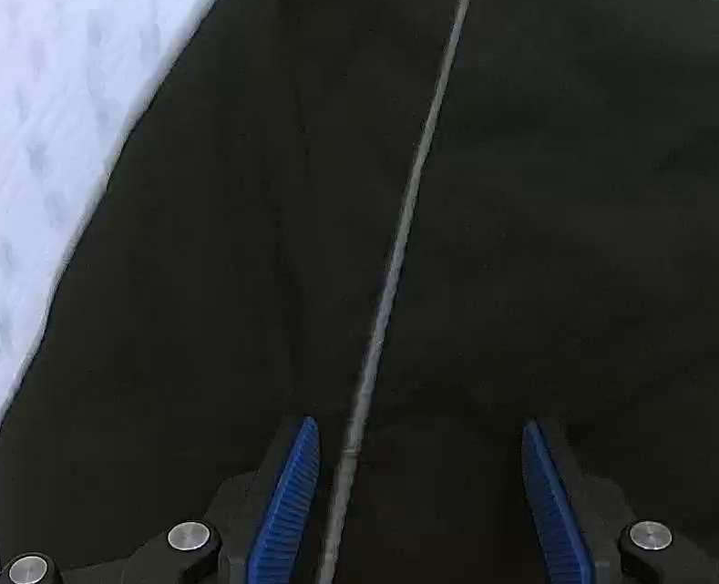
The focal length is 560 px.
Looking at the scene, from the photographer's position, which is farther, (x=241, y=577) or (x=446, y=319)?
(x=446, y=319)

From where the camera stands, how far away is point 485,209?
151 millimetres

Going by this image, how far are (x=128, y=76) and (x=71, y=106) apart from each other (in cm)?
3.0

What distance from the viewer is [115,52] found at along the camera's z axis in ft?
0.79

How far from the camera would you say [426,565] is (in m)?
0.12

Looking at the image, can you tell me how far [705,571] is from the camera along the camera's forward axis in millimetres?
61

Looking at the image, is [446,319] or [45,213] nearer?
[446,319]

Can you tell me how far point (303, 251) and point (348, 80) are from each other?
5.9 cm

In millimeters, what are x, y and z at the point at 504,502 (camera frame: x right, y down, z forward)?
(32, 49, 121)

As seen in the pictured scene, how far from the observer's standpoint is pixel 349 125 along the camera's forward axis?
0.16m

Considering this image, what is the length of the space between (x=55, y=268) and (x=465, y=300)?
6.04 inches

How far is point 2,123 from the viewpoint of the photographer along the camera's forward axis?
22.0 centimetres

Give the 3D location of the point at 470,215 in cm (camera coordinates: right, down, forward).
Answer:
(3.0, -2.1, 15.1)

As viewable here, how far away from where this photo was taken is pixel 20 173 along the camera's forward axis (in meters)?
0.21

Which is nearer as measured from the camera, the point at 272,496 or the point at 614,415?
the point at 272,496

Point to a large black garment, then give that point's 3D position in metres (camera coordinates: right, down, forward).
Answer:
(618, 280), at (0.069, -0.003, 0.139)

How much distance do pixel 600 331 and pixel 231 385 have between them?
3.70 inches

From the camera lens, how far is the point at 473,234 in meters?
0.15
